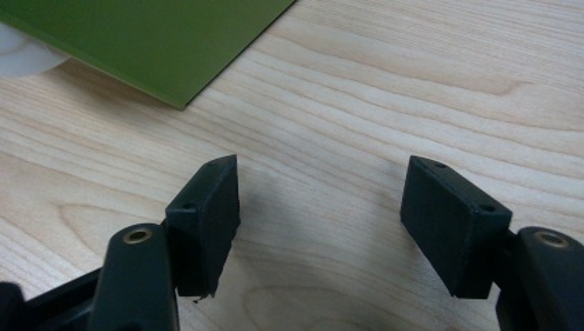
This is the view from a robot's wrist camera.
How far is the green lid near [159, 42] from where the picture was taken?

9.9 cm

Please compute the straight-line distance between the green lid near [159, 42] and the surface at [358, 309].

10.7 cm

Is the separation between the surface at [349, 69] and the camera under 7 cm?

no

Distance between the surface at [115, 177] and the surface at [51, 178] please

2.4 cm

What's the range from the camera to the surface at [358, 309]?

9.2 cm

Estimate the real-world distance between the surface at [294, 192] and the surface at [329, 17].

10.0 cm

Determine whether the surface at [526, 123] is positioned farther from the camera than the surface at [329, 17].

no

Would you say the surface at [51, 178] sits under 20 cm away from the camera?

yes

